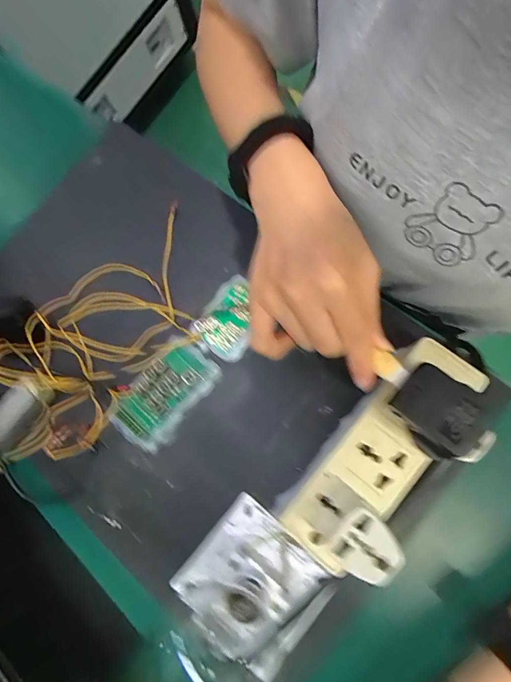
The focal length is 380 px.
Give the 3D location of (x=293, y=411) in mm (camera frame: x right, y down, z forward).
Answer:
(30, 57, 308)

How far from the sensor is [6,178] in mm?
736

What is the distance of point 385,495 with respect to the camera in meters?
0.258

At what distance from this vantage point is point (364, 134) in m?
0.210

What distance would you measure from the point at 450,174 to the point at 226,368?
0.681ft

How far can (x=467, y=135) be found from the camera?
18.7cm

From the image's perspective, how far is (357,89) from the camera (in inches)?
7.86

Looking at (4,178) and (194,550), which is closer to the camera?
(194,550)

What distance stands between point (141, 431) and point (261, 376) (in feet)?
0.353

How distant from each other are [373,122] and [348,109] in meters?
0.016

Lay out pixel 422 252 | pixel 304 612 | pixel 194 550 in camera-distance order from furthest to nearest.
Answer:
pixel 194 550 > pixel 304 612 > pixel 422 252

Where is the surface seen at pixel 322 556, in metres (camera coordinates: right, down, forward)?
(0.045, 0.145, 0.256)

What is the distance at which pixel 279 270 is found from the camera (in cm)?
21.3

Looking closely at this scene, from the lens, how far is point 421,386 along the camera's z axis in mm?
222

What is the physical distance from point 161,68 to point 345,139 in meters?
1.255

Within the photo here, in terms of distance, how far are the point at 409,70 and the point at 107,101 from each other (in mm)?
1138

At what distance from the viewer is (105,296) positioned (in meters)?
0.308

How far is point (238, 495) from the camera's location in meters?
0.296

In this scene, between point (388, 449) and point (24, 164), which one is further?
point (24, 164)

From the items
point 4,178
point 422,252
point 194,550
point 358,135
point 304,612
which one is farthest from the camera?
point 4,178

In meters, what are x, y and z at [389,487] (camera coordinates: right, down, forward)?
(0.091, 0.100, 0.259)

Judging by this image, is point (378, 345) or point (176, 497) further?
point (176, 497)
